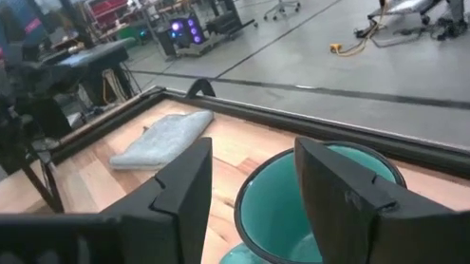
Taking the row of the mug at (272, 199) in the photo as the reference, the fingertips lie above it.
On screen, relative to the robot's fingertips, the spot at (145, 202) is lower.
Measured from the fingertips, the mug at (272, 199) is 16.0 cm away.
